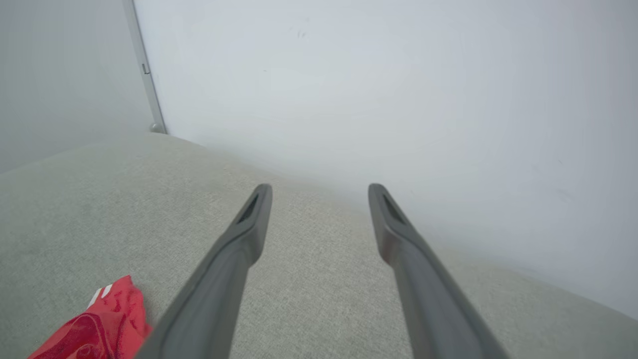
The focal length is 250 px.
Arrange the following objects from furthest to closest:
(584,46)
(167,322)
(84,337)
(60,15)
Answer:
(60,15) → (584,46) → (84,337) → (167,322)

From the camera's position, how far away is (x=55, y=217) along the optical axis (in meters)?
0.328

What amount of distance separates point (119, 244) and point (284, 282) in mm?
218

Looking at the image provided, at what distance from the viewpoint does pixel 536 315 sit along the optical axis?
276 millimetres

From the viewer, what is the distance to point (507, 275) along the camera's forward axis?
0.330 meters

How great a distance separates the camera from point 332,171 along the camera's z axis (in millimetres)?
638

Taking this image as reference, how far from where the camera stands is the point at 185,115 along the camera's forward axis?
0.897 meters

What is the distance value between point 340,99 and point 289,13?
218 mm

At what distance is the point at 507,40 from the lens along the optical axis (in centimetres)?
36.8

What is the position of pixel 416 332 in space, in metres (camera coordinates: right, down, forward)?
(0.026, 0.041, 0.062)

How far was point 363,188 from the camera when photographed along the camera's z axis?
607mm

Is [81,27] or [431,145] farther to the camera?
[81,27]

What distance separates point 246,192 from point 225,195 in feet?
0.114

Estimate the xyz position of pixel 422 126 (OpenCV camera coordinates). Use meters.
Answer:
(0.210, -0.098, 0.483)

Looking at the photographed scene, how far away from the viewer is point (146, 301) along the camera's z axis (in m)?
0.244

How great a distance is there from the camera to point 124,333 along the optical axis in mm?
203

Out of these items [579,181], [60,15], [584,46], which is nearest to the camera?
[584,46]

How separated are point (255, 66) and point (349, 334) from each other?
2.050 feet

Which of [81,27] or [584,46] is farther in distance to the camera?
[81,27]

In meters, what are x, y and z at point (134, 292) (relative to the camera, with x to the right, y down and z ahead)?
(-0.188, 0.121, 0.244)

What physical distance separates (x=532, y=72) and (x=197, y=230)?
557mm

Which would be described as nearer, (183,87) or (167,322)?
(167,322)

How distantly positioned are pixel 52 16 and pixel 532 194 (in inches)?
48.87
